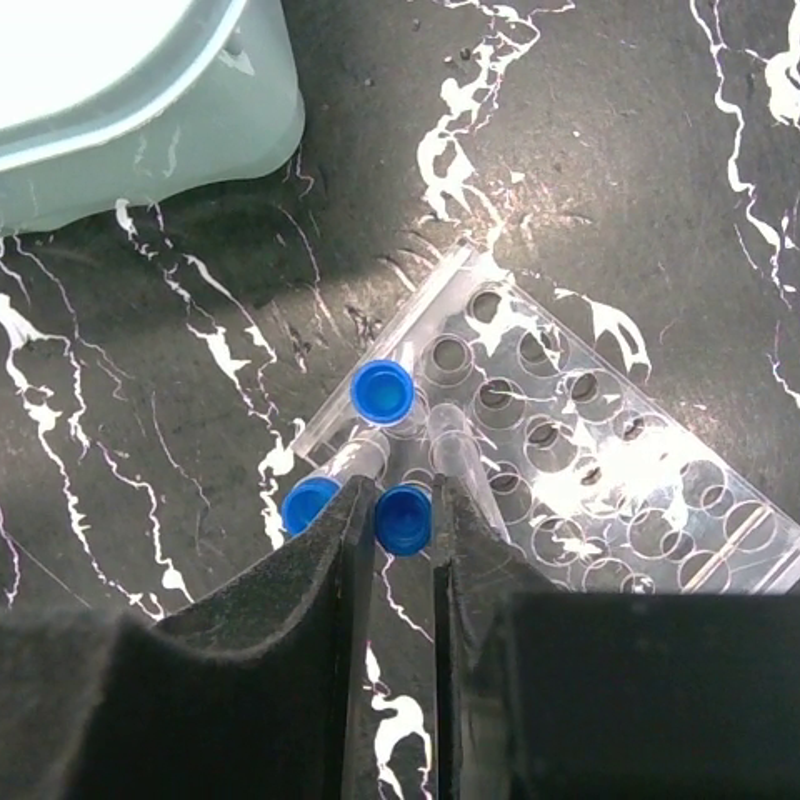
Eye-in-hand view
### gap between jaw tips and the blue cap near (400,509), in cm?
Around 0.6cm.

